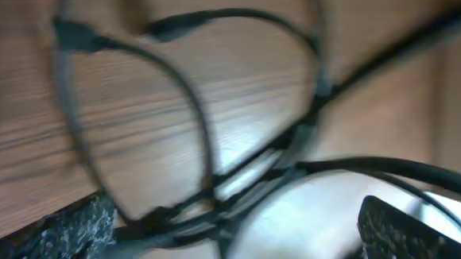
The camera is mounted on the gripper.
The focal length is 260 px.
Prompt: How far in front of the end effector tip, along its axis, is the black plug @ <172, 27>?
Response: 14.1 centimetres ahead.

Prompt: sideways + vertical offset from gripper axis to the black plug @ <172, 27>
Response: You'd move 5.3 centimetres left and 4.6 centimetres up.

